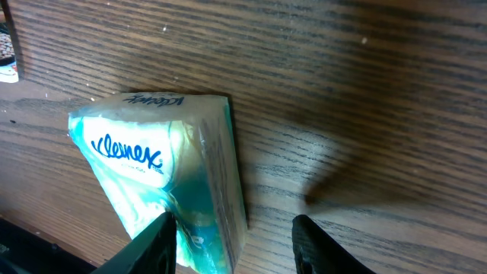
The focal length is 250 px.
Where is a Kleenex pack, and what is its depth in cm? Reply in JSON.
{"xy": [153, 138], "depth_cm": 7.1}
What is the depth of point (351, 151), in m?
0.079
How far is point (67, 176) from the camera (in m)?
0.164
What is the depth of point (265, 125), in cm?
8.6
